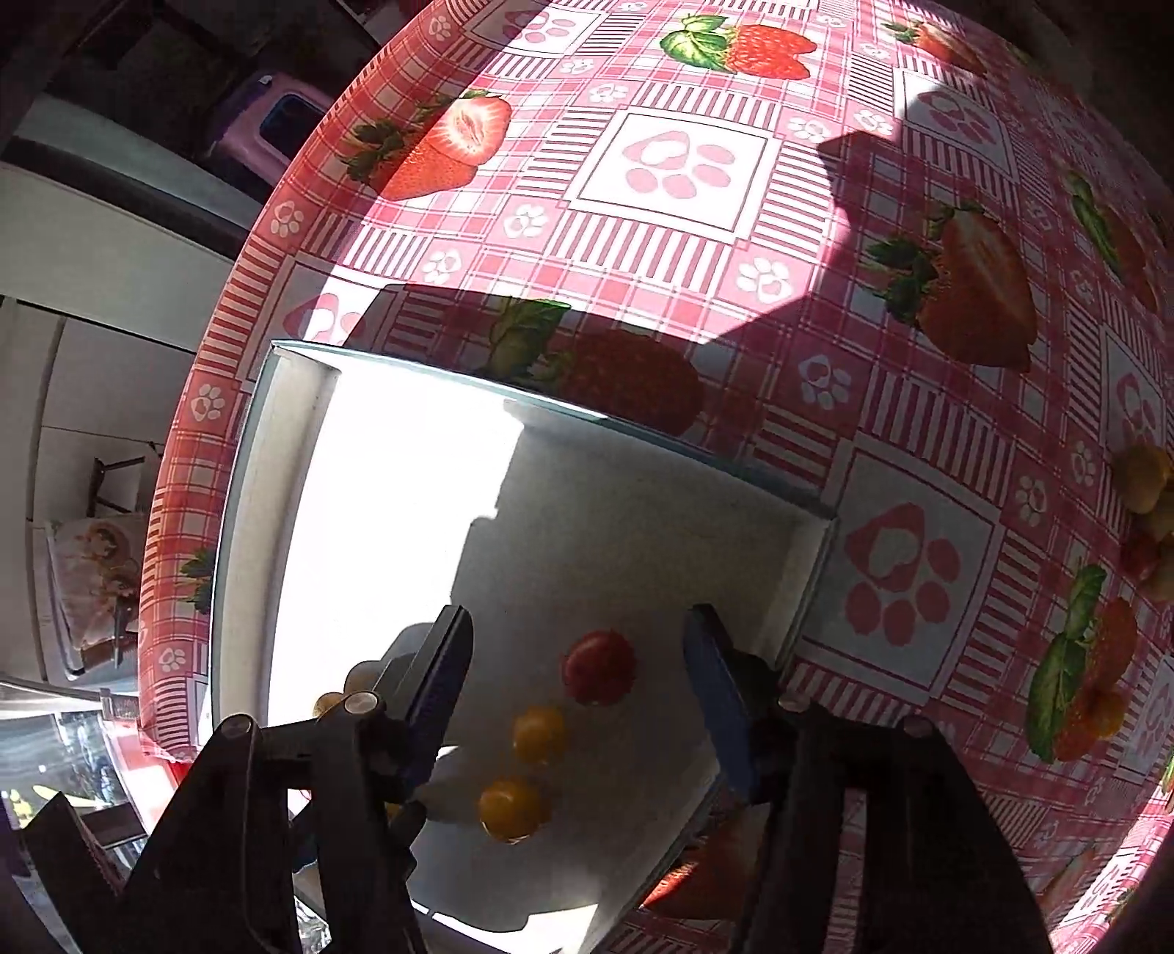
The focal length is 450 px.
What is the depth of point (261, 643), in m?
0.18
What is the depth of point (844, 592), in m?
0.12
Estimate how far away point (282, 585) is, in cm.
18.1
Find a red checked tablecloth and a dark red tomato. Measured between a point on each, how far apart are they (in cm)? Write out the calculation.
Red checked tablecloth: at (683, 169), depth ~ 14.2 cm
Dark red tomato: at (599, 666), depth ~ 12.4 cm
Gap across the image ~ 18.3 cm
Depth gap = 14.2 - 12.4 = 1.8 cm
Total distance = sqrt(gap across the image**2 + depth gap**2) = sqrt(18.3**2 + 1.8**2) = 18.4 cm
